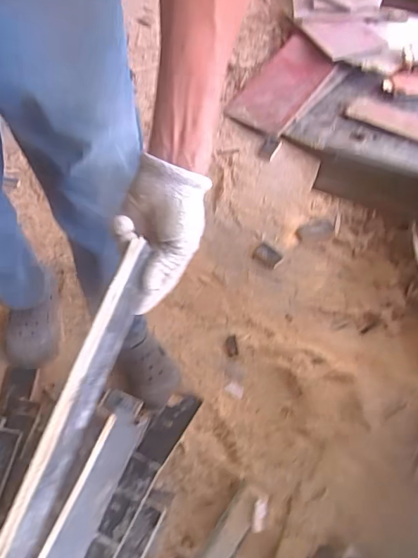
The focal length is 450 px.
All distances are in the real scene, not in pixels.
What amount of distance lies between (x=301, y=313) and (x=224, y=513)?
56.8cm

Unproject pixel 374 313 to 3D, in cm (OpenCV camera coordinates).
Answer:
(46.1, 9.6, 123.9)

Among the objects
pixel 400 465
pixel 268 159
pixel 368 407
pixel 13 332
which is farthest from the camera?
pixel 268 159

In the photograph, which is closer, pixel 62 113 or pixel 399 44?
pixel 62 113

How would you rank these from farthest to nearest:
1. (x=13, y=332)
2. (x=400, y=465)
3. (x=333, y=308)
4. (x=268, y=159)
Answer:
(x=268, y=159) → (x=333, y=308) → (x=13, y=332) → (x=400, y=465)

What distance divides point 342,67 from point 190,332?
1.186 m

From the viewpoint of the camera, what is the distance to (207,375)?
1.154 metres

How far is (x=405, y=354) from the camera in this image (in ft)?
3.674

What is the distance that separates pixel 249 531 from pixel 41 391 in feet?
1.923

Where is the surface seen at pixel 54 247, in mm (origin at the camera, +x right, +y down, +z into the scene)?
(-452, -90, 1345)

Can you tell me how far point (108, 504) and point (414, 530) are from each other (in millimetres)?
588

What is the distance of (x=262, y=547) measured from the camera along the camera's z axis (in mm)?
908

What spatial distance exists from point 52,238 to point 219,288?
1.701ft

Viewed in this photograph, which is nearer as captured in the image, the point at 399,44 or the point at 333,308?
the point at 333,308

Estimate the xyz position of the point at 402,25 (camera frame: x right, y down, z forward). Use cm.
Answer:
(77.2, -100.7, 182.2)

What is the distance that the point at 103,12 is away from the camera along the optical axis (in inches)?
21.25

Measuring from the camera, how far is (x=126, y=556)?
0.755 metres

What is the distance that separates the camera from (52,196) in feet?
2.495

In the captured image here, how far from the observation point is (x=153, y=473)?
819 millimetres

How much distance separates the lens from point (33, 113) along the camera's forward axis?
55.5 centimetres

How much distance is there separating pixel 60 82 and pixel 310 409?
83.9 centimetres

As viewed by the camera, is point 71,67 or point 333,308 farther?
point 333,308

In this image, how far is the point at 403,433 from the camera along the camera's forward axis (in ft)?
3.131
